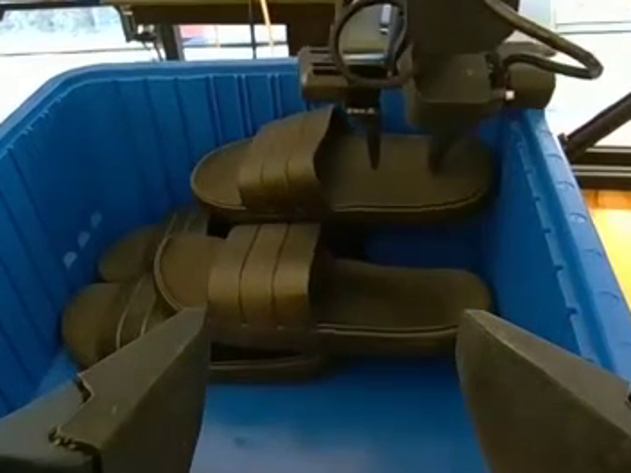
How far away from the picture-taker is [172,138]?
56.4cm

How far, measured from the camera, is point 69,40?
10.610 ft

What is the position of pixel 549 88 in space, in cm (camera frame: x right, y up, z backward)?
(16.7, 10.6, -42.5)

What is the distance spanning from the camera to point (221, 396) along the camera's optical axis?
47.5 cm

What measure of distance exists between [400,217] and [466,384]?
362 mm

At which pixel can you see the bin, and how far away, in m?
[323, 384], 0.479 m

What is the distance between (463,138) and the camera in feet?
1.56

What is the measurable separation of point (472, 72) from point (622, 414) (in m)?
0.34

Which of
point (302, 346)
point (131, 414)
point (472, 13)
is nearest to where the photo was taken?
point (131, 414)

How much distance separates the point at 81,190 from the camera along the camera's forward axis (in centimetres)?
58.9

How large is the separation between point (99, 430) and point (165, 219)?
0.55 meters

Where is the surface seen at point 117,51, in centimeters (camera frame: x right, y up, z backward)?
(-110.6, 103.4, -316.6)

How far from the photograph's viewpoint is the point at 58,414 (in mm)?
63

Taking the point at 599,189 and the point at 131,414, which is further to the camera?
the point at 599,189

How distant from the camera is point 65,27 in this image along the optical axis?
3.20 m

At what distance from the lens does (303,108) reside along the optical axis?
526 millimetres

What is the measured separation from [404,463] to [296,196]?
0.21 metres

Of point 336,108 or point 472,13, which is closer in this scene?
point 472,13
